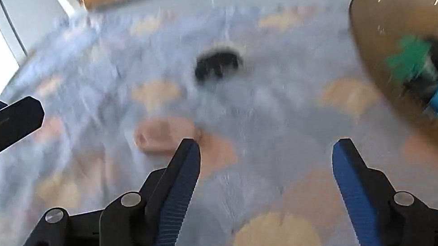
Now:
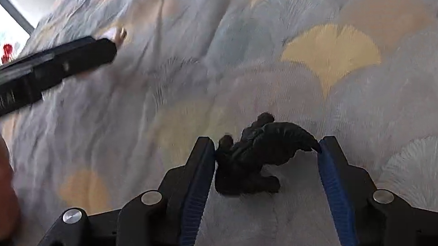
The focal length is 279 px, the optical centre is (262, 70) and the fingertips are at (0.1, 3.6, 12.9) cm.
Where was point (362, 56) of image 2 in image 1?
[304, 241]
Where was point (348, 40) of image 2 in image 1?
[290, 227]
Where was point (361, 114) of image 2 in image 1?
out of view
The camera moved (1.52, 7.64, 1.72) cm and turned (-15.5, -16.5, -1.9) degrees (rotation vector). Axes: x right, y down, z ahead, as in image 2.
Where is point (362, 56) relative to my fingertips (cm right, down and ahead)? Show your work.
Match in image 1: (304, 241)
Lens distortion: too large to triangulate
Estimated depth ≈ 14.7 cm
Right of the camera ≈ 5.5 cm
Down from the camera ≈ -0.8 cm
From the fingertips = (right, down, depth) - fingertips = (5.5, -0.8, 14.7) - (0.1, 3.6, 12.9) = (5.4, -4.4, 1.8) cm
Between the fingers? no
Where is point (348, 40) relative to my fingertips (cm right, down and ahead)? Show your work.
Match in image 1: (290, 227)
Lens distortion: too large to triangulate
Estimated depth ≈ 15.6 cm
Right of the camera ≈ 5.0 cm
Down from the camera ≈ -1.8 cm
From the fingertips = (right, down, depth) - fingertips = (5.0, -1.8, 15.6) - (0.1, 3.6, 12.9) = (4.9, -5.4, 2.7) cm
Between the fingers? no
